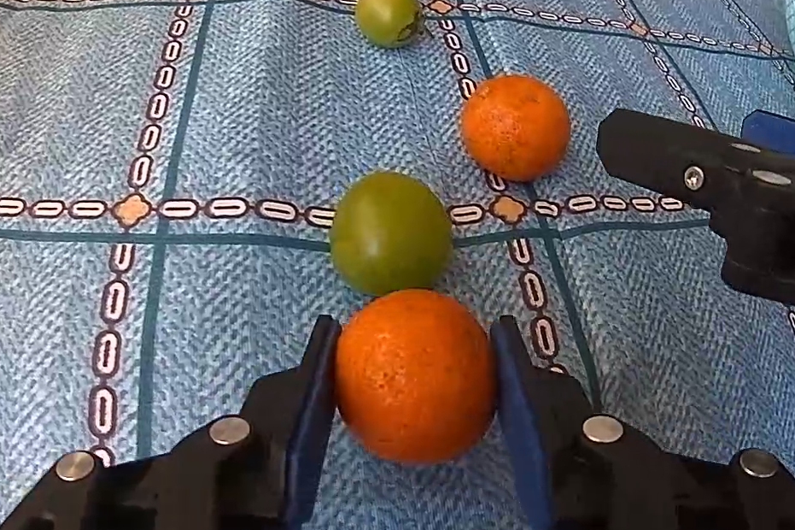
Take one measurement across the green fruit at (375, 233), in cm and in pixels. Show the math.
True size ≈ 3.4 cm
Edges: (330, 241), (449, 221)
Size in the image = √((449 − 330)² + (241 − 221)²) = 121 px
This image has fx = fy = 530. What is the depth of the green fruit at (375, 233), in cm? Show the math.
Distance = focal length × true size / size in the image = 530 × 3.4 / 121 = 14.9 cm
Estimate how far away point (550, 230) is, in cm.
18.3
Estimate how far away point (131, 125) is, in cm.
17.4
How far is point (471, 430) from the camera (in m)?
0.10
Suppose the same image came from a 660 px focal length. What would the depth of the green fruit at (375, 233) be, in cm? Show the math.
Distance = focal length × true size / size in the image = 660 × 3.4 / 121 = 18.5 cm
